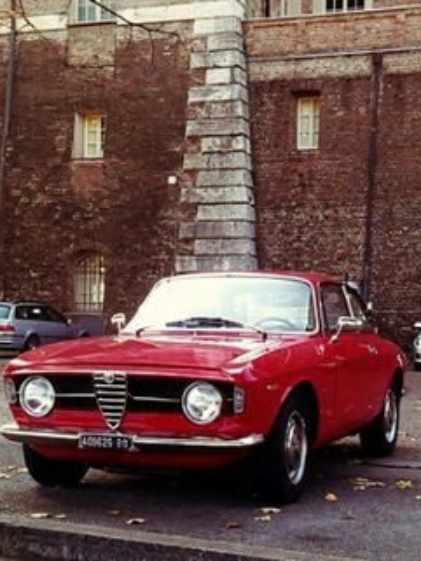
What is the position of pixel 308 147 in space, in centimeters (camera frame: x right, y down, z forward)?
(266, -360, 2847)

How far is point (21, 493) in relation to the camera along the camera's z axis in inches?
288

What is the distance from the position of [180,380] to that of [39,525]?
4.34 feet

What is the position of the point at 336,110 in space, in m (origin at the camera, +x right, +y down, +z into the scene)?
(3.37, -4.53, 28.07)

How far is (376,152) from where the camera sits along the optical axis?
27.6 meters

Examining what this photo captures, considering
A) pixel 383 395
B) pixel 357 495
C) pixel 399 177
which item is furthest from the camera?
pixel 399 177

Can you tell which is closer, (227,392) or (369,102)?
(227,392)

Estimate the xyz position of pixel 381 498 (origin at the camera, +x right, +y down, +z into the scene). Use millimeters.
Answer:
(1209, 1542, 7267)

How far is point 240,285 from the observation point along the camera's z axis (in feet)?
26.8

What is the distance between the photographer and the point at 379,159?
27.5m

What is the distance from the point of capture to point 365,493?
7484 mm

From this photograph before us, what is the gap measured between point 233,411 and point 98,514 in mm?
1103

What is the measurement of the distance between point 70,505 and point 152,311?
74.0 inches

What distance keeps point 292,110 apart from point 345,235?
382cm

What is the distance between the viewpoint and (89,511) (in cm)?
663

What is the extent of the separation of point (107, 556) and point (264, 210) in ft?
77.1

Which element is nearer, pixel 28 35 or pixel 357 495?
pixel 357 495

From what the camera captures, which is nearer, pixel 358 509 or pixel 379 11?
pixel 358 509

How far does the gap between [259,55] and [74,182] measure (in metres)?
6.31

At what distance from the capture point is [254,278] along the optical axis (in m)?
8.25

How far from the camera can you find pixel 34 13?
1226 inches

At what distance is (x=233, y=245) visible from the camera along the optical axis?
2755 centimetres

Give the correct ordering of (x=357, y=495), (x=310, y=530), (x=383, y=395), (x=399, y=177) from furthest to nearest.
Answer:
(x=399, y=177) > (x=383, y=395) > (x=357, y=495) > (x=310, y=530)
